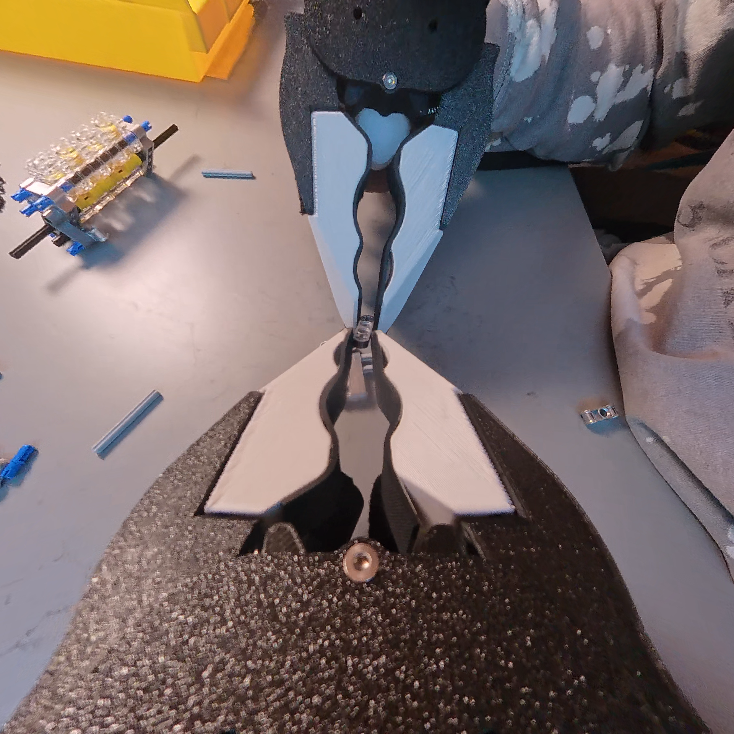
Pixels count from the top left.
<question>How far is the grey table at (198,317) to pixel (448,325)? Measure in centimeters. No need to be exact. Format: JSON</question>
<answer>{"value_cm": 16}</answer>
<question>How far is the yellow bin at (119,36) to pixel (8,141)? Measure in centimeters. No need to be exact. Format: JSON</question>
<answer>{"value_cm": 13}</answer>
<question>How far is the thin grey beam at (363,367) to pixel (335,63)? Measure in centimeters. No need to be exact. Format: JSON</question>
<answer>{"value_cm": 14}</answer>
<question>How far is pixel (414,231) to pixel (66,127)? Measure in centimeters. No need to be exact. Format: JSON</question>
<answer>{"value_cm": 32}</answer>
